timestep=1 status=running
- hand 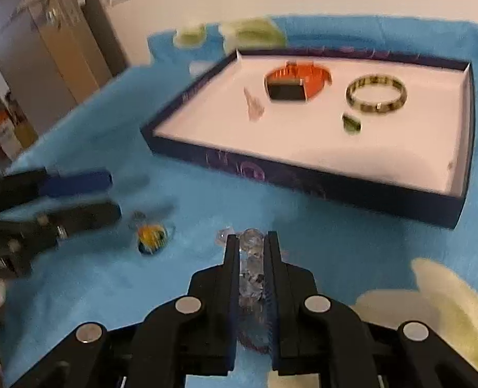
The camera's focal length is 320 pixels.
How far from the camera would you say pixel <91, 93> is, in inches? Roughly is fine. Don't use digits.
twenty-six inches
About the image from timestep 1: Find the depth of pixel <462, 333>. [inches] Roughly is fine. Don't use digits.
five inches
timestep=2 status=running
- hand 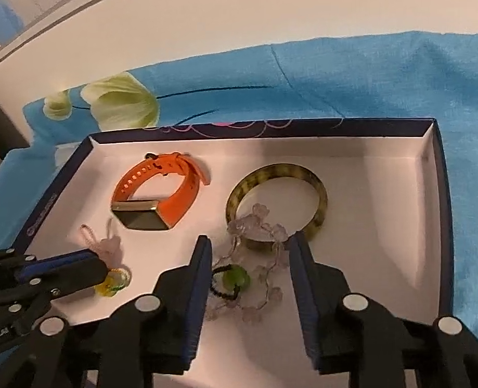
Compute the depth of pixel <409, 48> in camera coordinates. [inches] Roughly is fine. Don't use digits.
eight inches
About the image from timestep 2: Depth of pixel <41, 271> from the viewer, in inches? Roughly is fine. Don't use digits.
six inches
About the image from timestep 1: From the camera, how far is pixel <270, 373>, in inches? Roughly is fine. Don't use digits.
six inches
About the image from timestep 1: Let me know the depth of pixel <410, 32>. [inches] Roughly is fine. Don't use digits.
twelve inches
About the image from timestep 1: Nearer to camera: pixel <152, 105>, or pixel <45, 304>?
pixel <45, 304>
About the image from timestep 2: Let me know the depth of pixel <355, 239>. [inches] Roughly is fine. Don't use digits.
six inches
